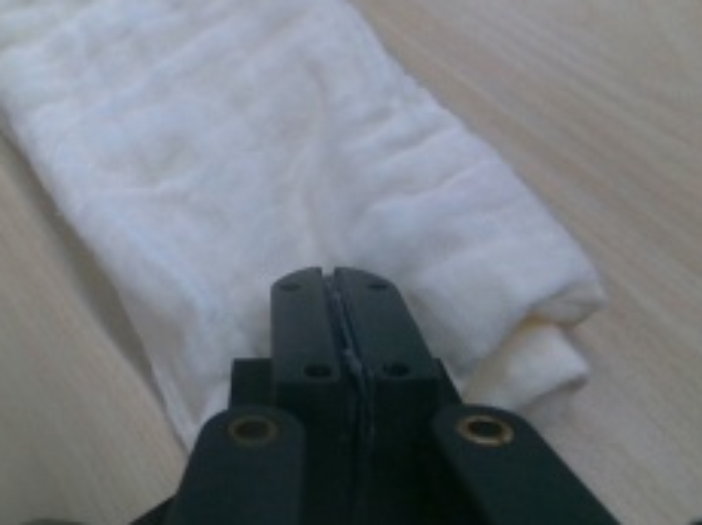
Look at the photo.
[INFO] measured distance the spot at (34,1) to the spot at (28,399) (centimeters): 8.8
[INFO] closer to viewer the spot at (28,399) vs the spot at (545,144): spot at (28,399)
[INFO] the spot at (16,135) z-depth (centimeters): 13.2
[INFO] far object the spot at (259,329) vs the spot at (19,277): spot at (19,277)
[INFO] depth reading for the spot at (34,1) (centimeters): 13.9
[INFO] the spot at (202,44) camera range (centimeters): 12.7
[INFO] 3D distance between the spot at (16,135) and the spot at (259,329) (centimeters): 7.7
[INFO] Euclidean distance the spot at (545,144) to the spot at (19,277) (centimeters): 10.8
